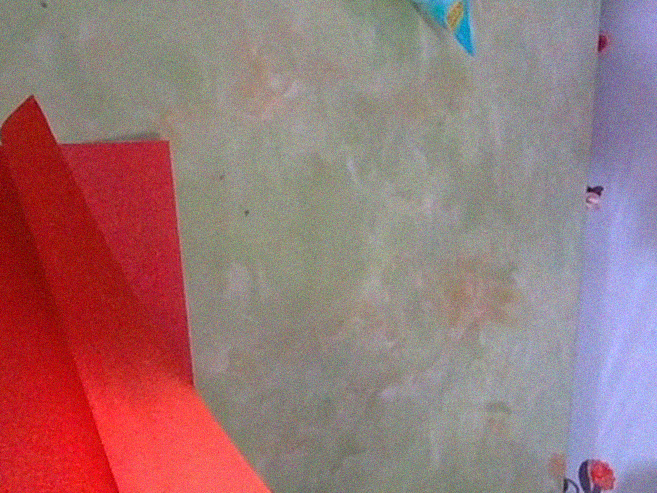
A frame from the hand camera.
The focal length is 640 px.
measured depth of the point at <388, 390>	0.308 m
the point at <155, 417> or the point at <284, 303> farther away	the point at <284, 303>
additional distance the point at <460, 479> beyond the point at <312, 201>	0.141 m
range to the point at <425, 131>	0.342 m
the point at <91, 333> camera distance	0.140 m
